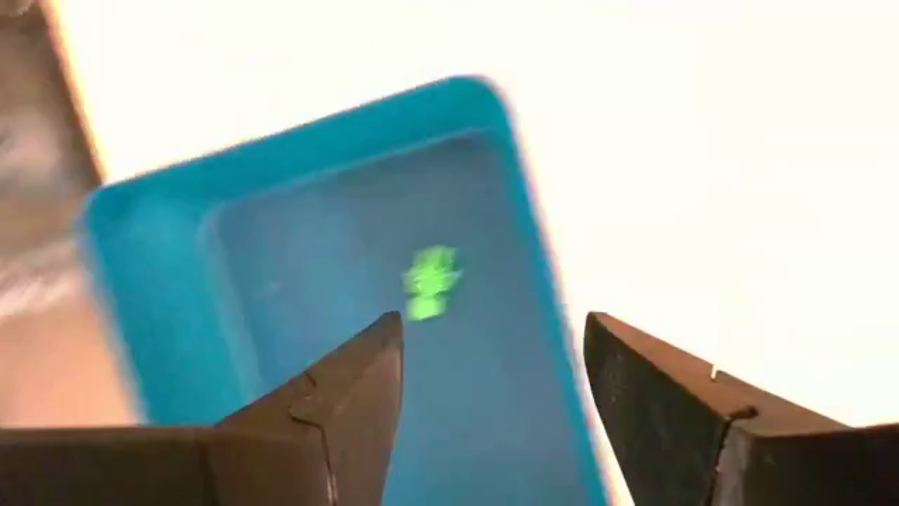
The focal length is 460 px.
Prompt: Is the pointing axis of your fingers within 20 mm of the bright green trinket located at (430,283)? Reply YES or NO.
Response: NO

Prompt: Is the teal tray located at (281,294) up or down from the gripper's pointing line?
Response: down

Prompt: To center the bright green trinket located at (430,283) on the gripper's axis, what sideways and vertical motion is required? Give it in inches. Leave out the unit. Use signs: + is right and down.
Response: -1.0, 1.6

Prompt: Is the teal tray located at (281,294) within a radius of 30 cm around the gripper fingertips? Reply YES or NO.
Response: YES

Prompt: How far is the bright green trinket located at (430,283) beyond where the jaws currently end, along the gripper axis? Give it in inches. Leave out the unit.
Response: 4.7

